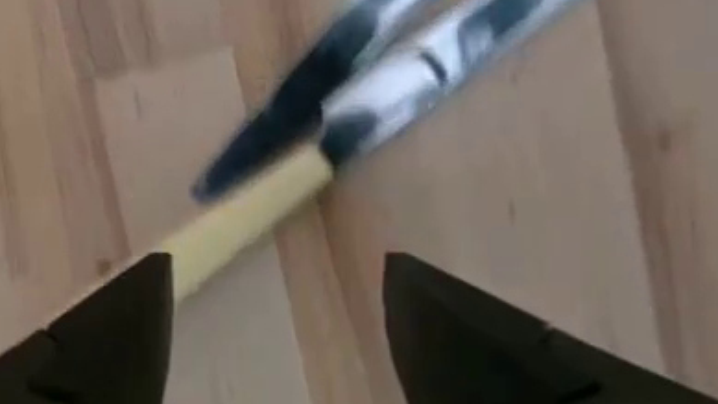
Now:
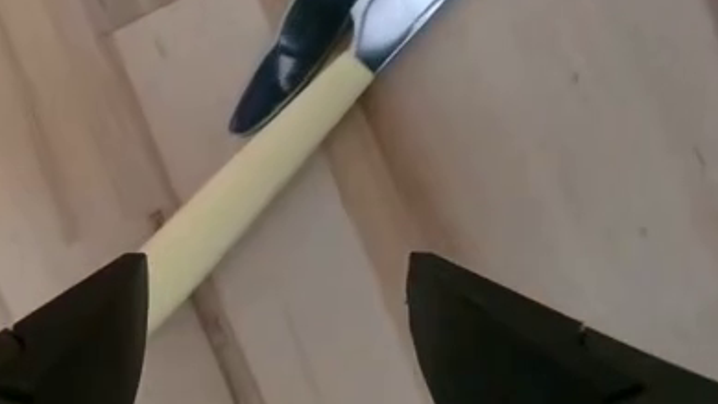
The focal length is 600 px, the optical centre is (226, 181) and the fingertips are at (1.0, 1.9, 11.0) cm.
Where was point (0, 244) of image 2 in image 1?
out of view
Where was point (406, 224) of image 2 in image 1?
[342, 317]
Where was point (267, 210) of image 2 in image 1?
[212, 280]
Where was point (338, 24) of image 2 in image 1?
[310, 118]
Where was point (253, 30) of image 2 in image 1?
[229, 107]
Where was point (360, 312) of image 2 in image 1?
[283, 392]
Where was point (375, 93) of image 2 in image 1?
[332, 192]
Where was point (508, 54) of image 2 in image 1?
[457, 176]
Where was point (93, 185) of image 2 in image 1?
[47, 223]
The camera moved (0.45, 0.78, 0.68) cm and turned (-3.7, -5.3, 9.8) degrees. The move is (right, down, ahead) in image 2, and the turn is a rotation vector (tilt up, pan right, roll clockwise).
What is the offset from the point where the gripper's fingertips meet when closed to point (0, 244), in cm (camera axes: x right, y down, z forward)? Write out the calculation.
In image 1: out of view, so can't triangulate
Depth by eye ≈ 19.0 cm
Right of the camera = (x - centre x) × depth / focal length = (0 - 226) × 19.0 / 600 = -7.2 cm
Down from the camera = (y - centre y) × depth / focal length = (244 - 181) × 19.0 / 600 = 2.0 cm
From the fingertips = (right, down, depth) - fingertips = (-7.2, 2.0, 19.0) - (1.0, 1.9, 11.0) = (-8.2, 0.1, 8.0) cm
Between the fingers? no
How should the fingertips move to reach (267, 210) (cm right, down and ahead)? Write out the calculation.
In image 1: (212, 280)
Lens distortion: small
Without the rotation = (212, 280) rotated by (3.7, 5.3, -9.8) degrees = (281, 237)
Parallax in y = 237 - 210 = 27 px
Pixels from centre = 237 - 181 = 56 px
Depth = (focal length × move down - pixels from centre × move ahead) / parallax = (600 × 0.78 - 56 × 0.68) / 27 = (468 - 38.08) / 27 = 429.92 / 27 = 15.9 cm
Right of the camera = (x - centre x) × depth / focal length = (267 - 226) × 15.9 / 600 = 1.1 cm
Down from the camera = (y - centre y) × depth / focal length = (210 - 181) × 15.9 / 600 = 0.8 cm
From the fingertips = (right, down, depth) - fingertips = (1.1, 0.8, 15.9) - (1.0, 1.9, 11.0) = (0.1, -1.1, 4.9) cm
Between the fingers? no
